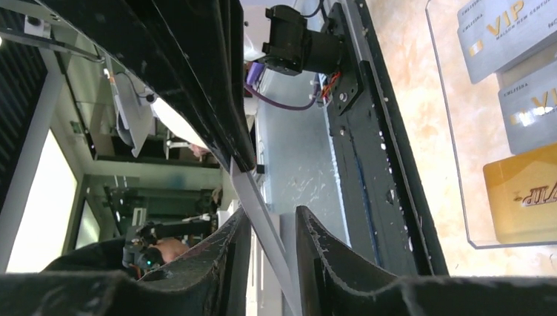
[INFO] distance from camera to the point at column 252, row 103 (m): 1.07
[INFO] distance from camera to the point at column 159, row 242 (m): 0.97
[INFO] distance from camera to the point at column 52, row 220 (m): 4.41
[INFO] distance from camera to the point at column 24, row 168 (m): 3.81
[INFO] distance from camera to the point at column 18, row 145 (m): 3.81
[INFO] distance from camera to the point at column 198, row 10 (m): 0.09
